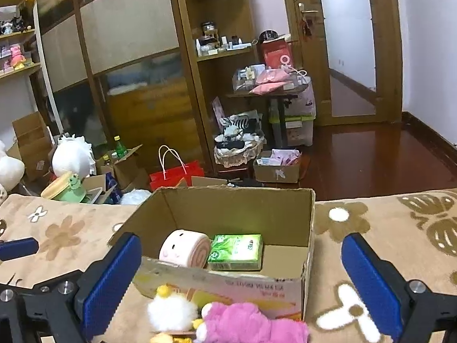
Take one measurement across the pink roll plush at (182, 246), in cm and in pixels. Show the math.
True size ≈ 6.9 cm
Edge pixels: (163, 242), (209, 253)
Apparent size = sqrt((209 - 163)^2 + (253 - 242)^2) = 47 px
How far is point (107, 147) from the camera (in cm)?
159.7
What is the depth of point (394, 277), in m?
0.069
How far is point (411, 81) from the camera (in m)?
1.561
